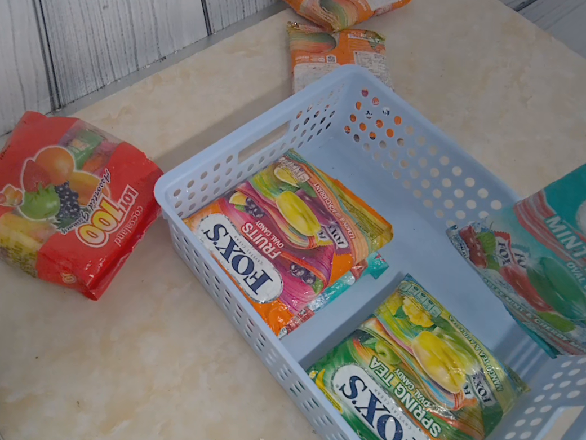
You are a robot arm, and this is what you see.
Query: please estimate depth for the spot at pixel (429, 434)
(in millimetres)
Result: Approximately 305 mm
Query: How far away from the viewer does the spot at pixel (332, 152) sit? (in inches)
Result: Approximately 18.1 in
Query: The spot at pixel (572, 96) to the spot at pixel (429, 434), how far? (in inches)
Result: Approximately 19.8 in
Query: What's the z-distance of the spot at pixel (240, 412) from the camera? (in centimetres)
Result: Approximately 29.8 cm
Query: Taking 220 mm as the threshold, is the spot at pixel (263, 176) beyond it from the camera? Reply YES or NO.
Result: YES
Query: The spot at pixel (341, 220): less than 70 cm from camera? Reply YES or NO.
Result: YES
